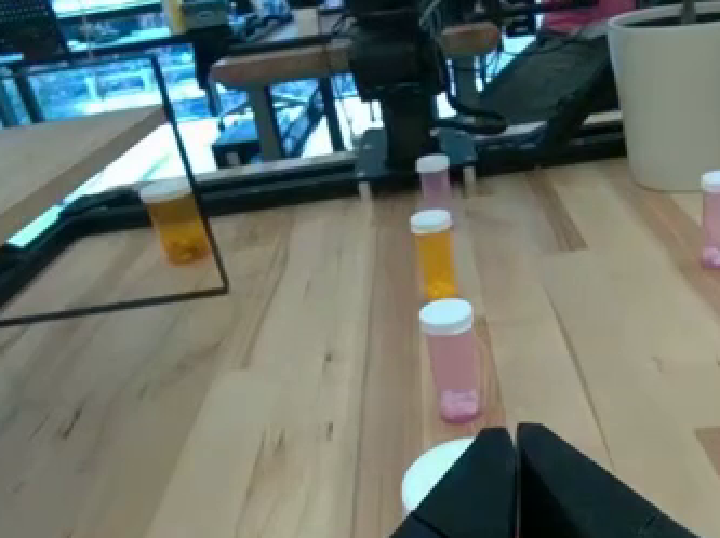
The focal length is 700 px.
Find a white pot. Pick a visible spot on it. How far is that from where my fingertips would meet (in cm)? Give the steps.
Where the fingertips would meet: pixel (508, 457), depth ≈ 11.0 cm
White pot: pixel (684, 89), depth ≈ 56.8 cm
Ahead = object depth - fingertip depth = 56.8 - 11.0 = 45.8 cm
Right of the fingertips ≈ 18.6 cm
Down from the fingertips ≈ -21.9 cm
Distance = √(ahead² + right² + down²) = √(45.8² + 18.6² + (-21.9)²) = 54.1 cm
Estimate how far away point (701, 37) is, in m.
0.543
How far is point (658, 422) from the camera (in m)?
0.348
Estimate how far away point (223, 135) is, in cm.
279.4
